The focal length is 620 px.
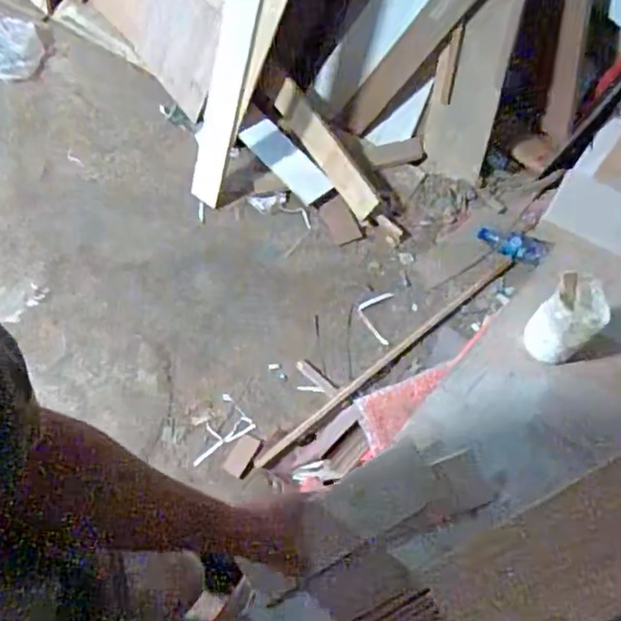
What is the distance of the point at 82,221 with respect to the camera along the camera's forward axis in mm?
1793

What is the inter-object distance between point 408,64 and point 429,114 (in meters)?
0.15

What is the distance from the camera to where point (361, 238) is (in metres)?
1.72

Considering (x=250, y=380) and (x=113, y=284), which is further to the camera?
(x=113, y=284)

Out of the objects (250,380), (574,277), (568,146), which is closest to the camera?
(574,277)

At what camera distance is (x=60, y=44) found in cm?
222.9

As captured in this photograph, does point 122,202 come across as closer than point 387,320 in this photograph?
No

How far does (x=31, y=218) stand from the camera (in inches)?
71.73

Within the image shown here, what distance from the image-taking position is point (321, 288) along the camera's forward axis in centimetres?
167.5

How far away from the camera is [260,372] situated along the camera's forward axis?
1534mm

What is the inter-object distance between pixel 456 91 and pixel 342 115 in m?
0.33

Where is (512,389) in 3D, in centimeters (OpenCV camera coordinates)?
(24.1, 9.7, 75.4)

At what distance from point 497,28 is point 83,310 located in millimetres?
1252

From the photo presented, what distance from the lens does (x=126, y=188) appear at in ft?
6.03

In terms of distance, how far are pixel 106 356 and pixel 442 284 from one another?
893 mm

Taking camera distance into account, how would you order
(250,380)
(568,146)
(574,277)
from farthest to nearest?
1. (568,146)
2. (250,380)
3. (574,277)

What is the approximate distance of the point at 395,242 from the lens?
1.71m

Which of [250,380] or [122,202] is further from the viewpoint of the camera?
[122,202]

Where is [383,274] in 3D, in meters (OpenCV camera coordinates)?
(0.190, -0.090, 1.677)

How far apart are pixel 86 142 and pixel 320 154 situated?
2.405 feet

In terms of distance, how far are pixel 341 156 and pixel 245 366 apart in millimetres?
682

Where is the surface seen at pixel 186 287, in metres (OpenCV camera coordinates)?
(-0.339, -0.058, 1.669)

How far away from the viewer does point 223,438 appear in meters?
1.46
